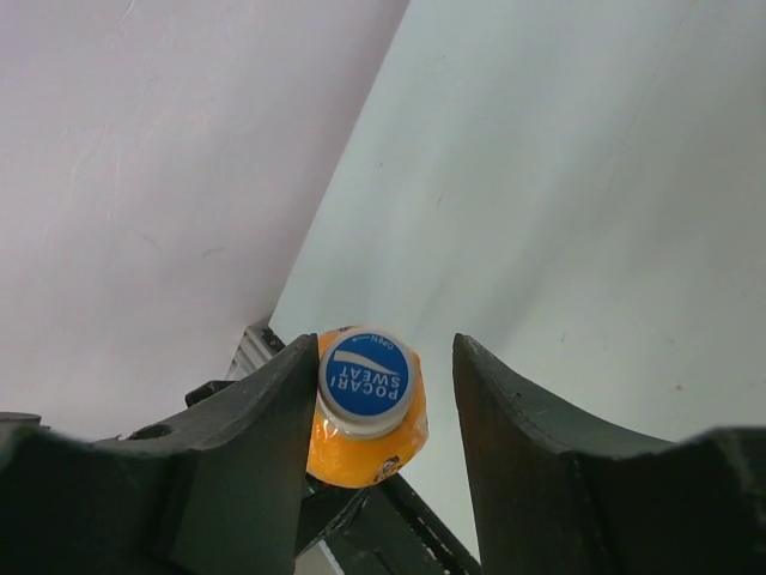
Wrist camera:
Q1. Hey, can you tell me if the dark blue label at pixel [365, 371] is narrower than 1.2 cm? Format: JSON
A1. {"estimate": false}

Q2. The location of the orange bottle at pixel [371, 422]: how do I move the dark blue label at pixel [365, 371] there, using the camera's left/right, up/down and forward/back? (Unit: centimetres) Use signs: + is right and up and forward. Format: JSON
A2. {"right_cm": 0.2, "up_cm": -1.5, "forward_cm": -0.3}

